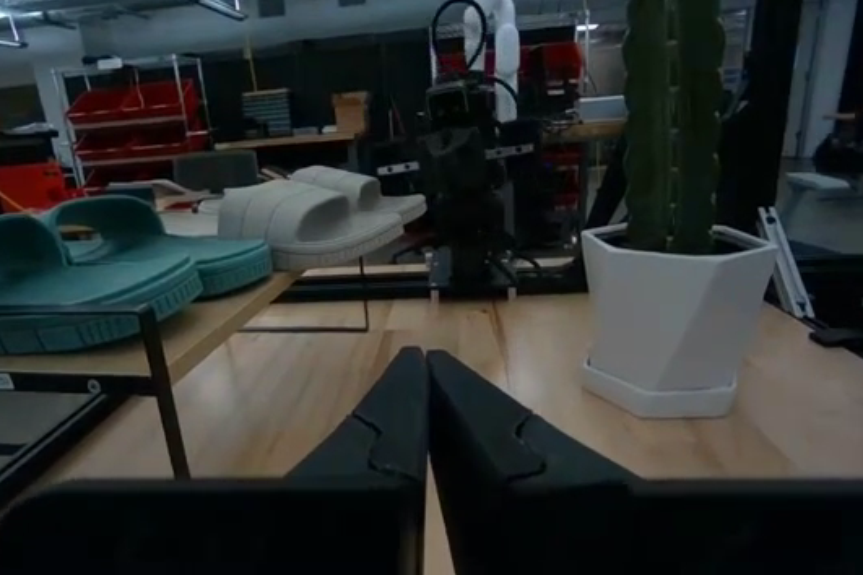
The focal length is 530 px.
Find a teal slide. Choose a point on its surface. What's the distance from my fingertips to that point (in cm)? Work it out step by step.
Where the fingertips would meet: at (426, 379), depth ≈ 11.0 cm
Teal slide: at (234, 260), depth ≈ 36.3 cm
Forward = object depth - fingertip depth = 36.3 - 11.0 = 25.3 cm
Right of the fingertips ≈ -10.8 cm
Down from the fingertips ≈ -3.8 cm
Distance = √(forward² + right² + down²) = √(25.3² + (-10.8)² + (-3.8)²) = 27.8 cm
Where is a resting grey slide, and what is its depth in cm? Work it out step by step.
Location: (361, 187)
Edges: (291, 176), (425, 209)
Span in pixels = √((425 - 291)² + (209 - 176)²) = 138 px
Actual span ≈ 13.8 cm
Depth = focal length · actual span / span in pixels = 530 · 13.8 / 138 = 53.0 cm
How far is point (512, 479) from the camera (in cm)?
5.8
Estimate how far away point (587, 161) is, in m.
3.507
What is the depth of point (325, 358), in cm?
60.2
